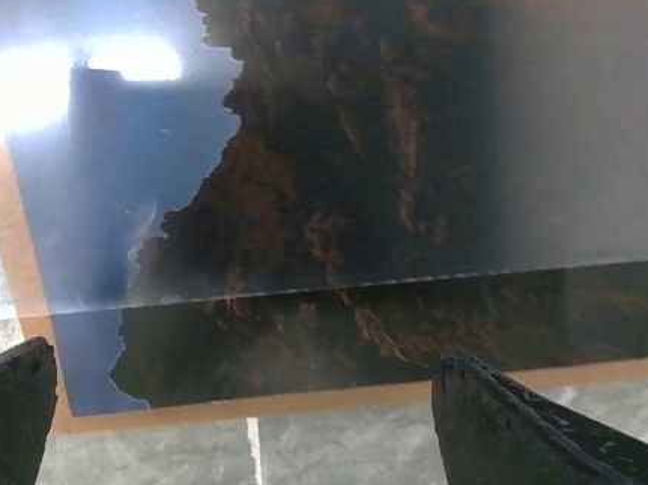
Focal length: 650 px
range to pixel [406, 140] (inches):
6
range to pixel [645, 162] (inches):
6
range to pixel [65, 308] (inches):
7
